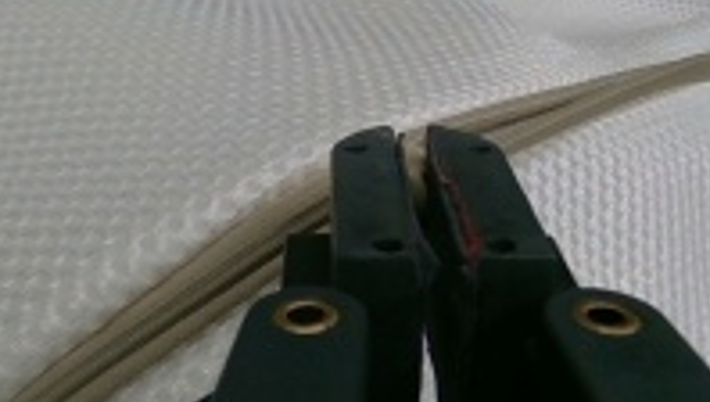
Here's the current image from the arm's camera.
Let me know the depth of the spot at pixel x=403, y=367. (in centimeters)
Approximately 8.2 centimeters.

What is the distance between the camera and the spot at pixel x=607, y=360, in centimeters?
Looks like 6.8 centimeters.

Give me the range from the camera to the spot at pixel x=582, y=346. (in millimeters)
Close to 70 millimeters.

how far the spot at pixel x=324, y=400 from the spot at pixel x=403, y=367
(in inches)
Somewhere around 0.8 inches.

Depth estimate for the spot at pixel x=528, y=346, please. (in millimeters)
Close to 80 millimeters.

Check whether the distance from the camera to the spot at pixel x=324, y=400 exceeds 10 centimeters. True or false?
false

